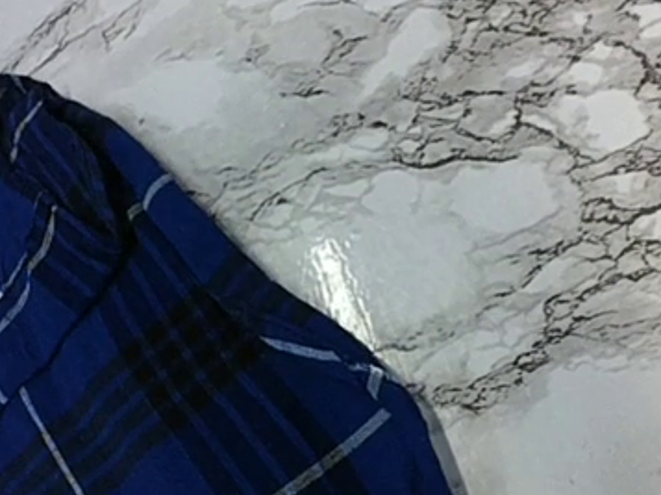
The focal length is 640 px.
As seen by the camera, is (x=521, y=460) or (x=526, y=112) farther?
(x=526, y=112)

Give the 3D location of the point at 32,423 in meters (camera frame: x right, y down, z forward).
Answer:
(-0.105, 0.061, 0.203)

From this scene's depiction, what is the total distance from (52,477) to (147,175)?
0.110 m

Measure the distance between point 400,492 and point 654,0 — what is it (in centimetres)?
18.4

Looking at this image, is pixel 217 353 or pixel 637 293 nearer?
pixel 637 293

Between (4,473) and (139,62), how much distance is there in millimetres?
167

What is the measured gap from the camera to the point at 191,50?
23.7 centimetres

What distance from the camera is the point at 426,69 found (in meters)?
0.208

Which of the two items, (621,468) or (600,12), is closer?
(621,468)

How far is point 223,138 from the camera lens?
0.221m

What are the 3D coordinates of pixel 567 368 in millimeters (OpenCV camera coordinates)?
(67, 34, 170)

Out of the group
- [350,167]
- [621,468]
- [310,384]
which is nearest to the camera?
[621,468]

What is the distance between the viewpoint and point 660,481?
0.154 metres

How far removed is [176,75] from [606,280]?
0.170 metres

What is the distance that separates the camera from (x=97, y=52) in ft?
0.826

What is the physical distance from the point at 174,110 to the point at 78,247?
2.44 inches

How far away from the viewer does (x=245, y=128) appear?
22.0 centimetres

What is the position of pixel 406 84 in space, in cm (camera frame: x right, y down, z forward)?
(2.5, -5.5, 20.8)

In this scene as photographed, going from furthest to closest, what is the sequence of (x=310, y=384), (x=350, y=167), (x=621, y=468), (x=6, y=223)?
(x=6, y=223), (x=350, y=167), (x=310, y=384), (x=621, y=468)

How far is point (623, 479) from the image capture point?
15.7 centimetres

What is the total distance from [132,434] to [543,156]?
156 millimetres

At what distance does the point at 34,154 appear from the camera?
226mm

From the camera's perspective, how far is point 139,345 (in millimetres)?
199
